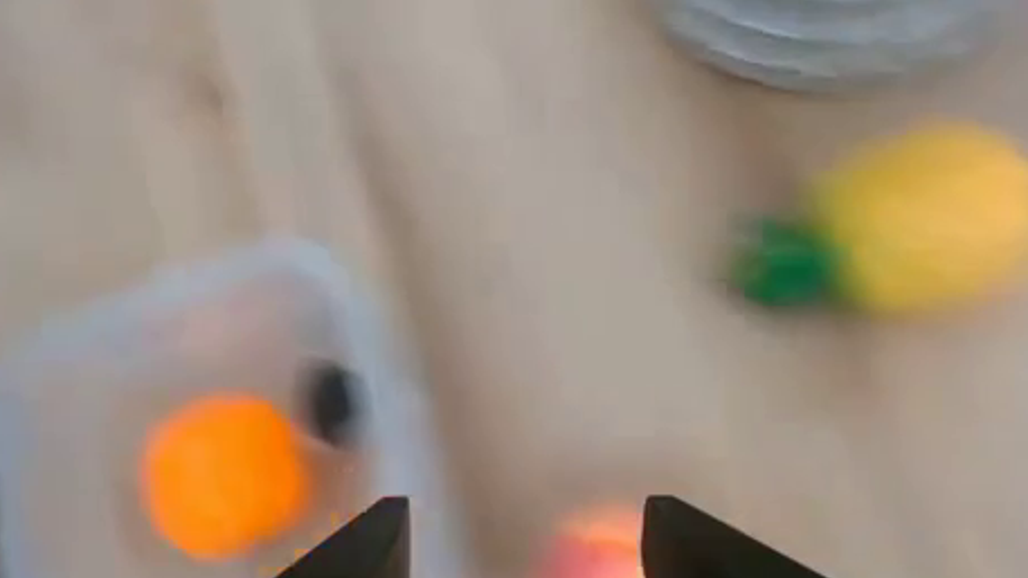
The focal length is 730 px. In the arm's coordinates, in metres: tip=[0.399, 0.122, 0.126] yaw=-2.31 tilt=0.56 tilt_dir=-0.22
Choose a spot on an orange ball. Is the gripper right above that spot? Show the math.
Orange ball: pixel (221, 464)
Going straight down, the gripper lands at: (616, 507)
Offset right in the picture: about -0.121 m
Offset up in the picture: about 0.013 m
Picture right, in the arm's axes = (cos(yaw), sin(yaw)) = (cos(-2.31), sin(-2.31)) = (-0.674, -0.739)
Picture up, in the arm's axes = (-sin(yaw), cos(yaw)) = (0.739, -0.674)
Move = offset right * picture right + offset up * picture up = -0.121 * (-0.674, -0.739) + 0.013 * (0.739, -0.674) = (0.091, 0.081) m
Target = tip + move = (0.399, 0.122) + (0.091, 0.081) = (0.490, 0.203) m
Distance to move = sqrt(0.091^2 + 0.081^2) = 0.122 m
Lined up (within 0.02 m)? 0.122 >= 0.02, so no
